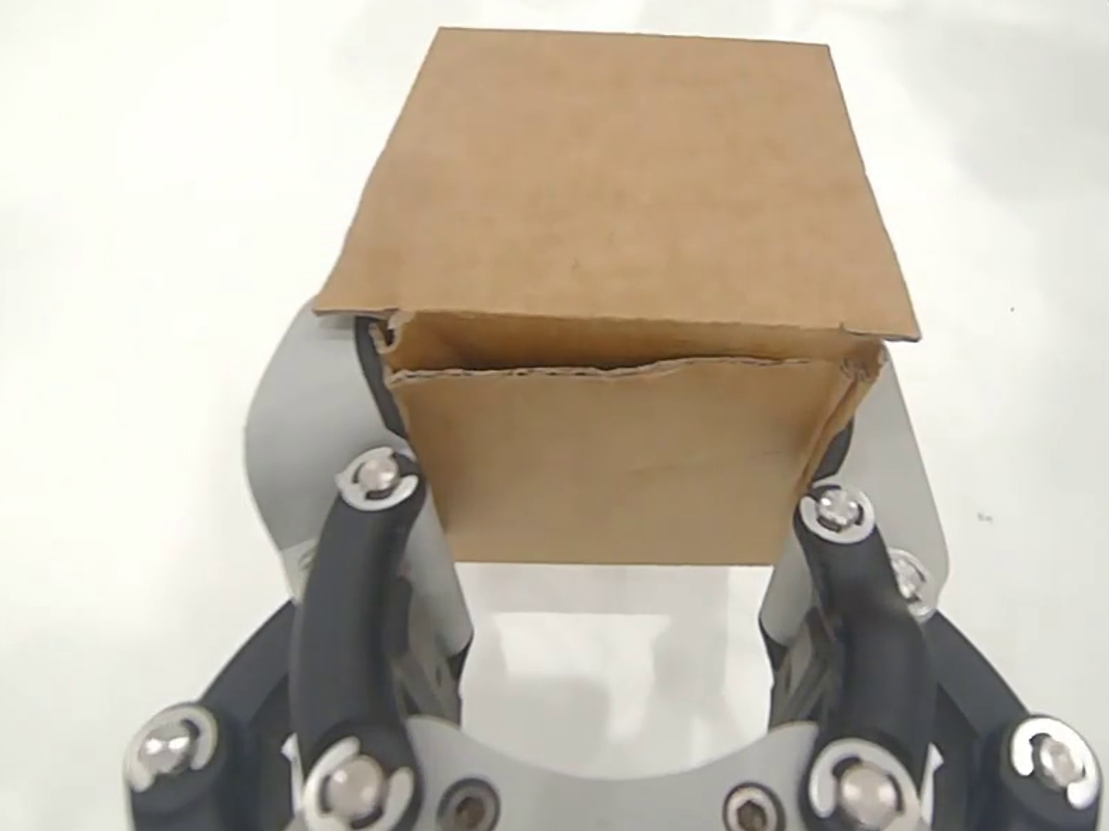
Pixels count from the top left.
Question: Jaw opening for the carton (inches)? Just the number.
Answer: 3

